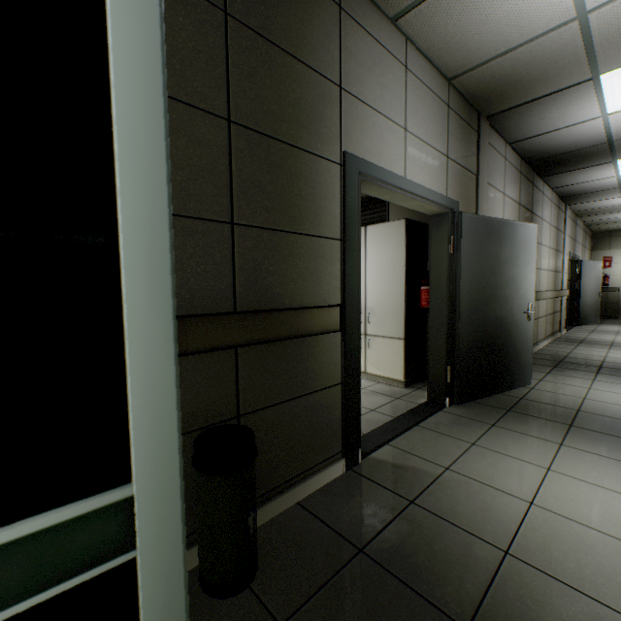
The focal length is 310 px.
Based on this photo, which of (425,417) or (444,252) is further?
(444,252)

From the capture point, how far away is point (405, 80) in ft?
8.32

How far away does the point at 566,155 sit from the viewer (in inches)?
189

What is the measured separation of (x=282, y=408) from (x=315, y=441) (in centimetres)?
40

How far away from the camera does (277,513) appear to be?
1.79 m

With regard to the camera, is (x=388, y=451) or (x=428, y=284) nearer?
(x=388, y=451)

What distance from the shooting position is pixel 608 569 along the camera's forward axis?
4.67ft

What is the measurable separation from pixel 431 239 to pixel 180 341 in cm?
288

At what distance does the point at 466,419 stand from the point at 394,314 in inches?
57.0

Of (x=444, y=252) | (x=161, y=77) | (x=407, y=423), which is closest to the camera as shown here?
(x=161, y=77)

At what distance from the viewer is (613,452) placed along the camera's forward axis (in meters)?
2.41

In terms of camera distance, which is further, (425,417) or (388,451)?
(425,417)

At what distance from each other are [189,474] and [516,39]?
12.7ft

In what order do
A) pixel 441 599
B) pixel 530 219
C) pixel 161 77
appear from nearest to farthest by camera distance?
pixel 161 77 → pixel 441 599 → pixel 530 219

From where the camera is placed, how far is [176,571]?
57 cm

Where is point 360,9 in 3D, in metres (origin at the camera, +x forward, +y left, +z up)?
(2.12, -0.34, 2.05)

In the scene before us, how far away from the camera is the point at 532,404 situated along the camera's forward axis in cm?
341

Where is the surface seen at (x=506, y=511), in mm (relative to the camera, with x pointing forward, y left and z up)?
(1790, -1133, -1161)

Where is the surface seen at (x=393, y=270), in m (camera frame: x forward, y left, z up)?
(3.94, -1.05, 0.51)

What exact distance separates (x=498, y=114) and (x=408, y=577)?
4.50 meters

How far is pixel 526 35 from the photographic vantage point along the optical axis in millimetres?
2479

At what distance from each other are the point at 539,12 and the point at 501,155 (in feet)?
7.21

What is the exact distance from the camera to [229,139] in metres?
1.50
